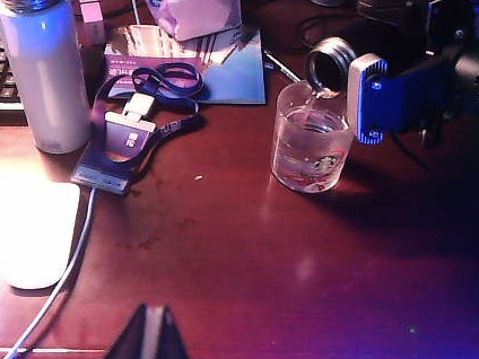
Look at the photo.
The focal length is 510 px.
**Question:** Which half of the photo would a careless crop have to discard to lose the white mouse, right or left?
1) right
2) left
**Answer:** 2

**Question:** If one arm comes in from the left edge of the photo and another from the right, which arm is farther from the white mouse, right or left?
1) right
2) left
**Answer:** 1

